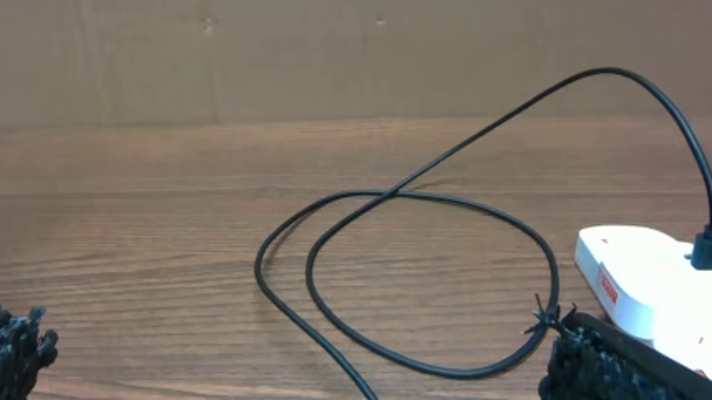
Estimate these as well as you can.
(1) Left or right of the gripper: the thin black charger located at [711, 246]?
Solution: For the thin black charger located at [711, 246], it's right.
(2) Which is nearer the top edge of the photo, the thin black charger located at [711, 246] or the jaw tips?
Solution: The thin black charger located at [711, 246] is nearer the top of the photo than the jaw tips.
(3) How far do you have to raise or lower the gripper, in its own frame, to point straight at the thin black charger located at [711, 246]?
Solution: The TCP, moving up or down in gripper coordinates to center on the thin black charger located at [711, 246], needs to go 11.0 centimetres down.
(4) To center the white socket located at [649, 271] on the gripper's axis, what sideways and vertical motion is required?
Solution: The in-plane displacement from the gripper axis to the white socket located at [649, 271] amounts to 20.4 centimetres right and 12.6 centimetres down.
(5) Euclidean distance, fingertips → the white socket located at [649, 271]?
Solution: The gap is 30.1 centimetres.
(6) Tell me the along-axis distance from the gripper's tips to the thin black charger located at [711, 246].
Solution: 18.4 centimetres from the fingertips.
